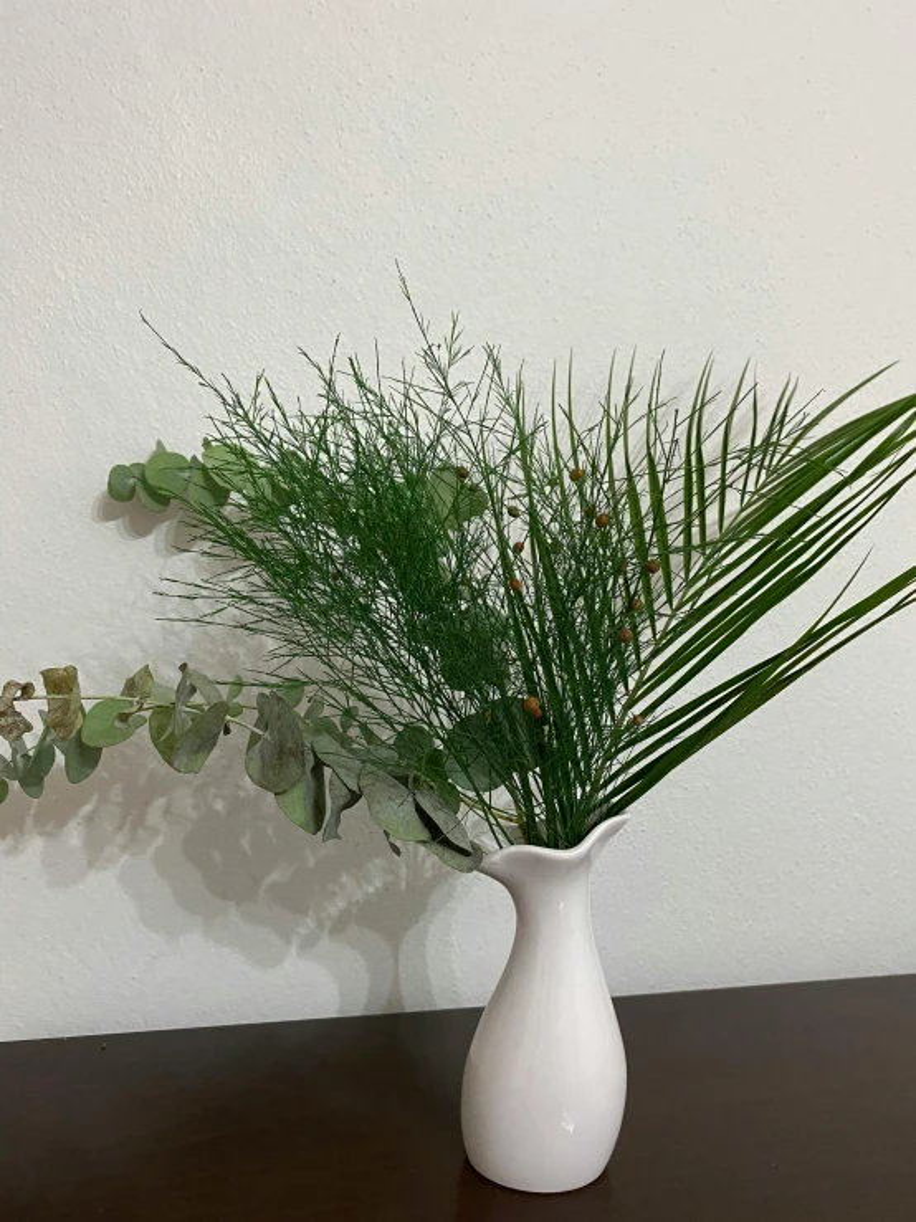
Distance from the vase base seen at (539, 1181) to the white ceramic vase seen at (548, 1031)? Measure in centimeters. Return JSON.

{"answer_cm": 7.9}

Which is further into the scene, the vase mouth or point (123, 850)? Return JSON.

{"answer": "point (123, 850)"}

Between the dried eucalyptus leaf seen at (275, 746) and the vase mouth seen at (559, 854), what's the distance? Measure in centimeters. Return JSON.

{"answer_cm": 15.4}

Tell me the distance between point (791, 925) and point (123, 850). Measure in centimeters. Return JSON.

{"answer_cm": 44.3}

